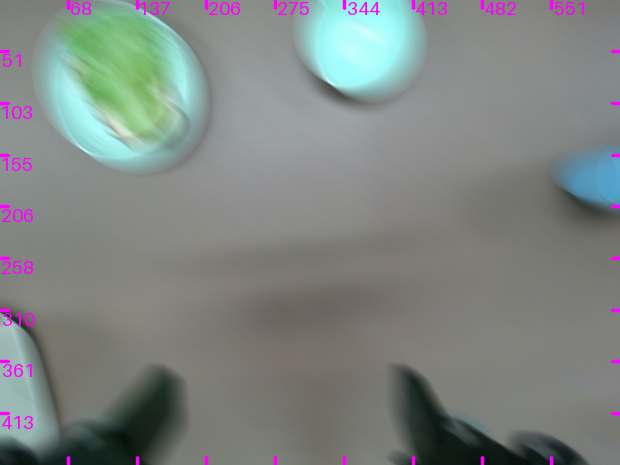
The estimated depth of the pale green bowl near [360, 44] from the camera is 49.6 cm.
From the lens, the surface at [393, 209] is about 54.4 cm away.
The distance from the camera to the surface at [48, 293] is 56.0 cm.
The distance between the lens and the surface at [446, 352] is 58.6 cm.
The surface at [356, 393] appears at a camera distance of 59.8 cm.
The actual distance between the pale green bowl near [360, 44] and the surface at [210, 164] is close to 26.1 cm.
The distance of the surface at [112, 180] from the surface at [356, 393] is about 49.0 cm.
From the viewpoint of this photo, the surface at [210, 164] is 52.9 cm away.
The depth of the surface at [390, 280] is 56.4 cm.
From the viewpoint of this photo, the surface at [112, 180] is 53.1 cm away.
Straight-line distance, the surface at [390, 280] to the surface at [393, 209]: 10.6 cm.
